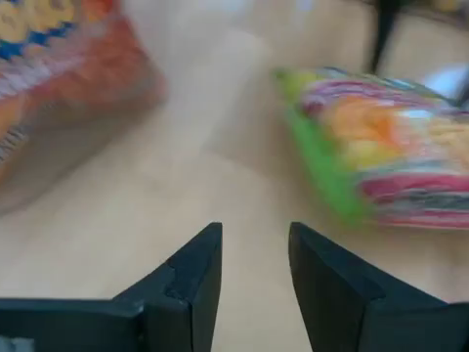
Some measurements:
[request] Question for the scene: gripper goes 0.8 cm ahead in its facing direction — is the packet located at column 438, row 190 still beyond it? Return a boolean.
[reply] True
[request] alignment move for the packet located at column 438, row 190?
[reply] 7.6 cm right, 0.8 cm up
